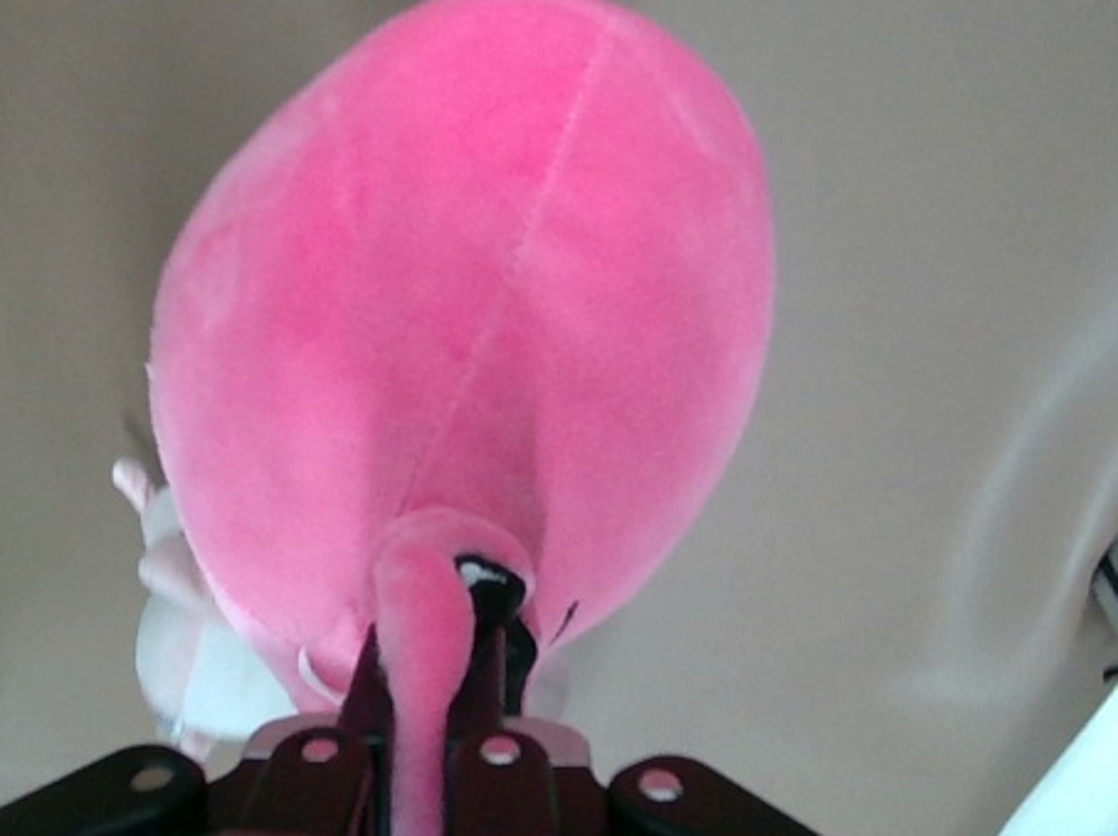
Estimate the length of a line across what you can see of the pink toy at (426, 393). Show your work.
Real size ≈ 14.6 cm
Endpoints: (265, 658), (652, 25)
Apparent size = sqrt((652 - 265)^2 + (658 - 25)^2) = 742 px
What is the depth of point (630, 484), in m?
0.18
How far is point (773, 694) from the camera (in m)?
0.66
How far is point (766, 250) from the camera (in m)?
0.20
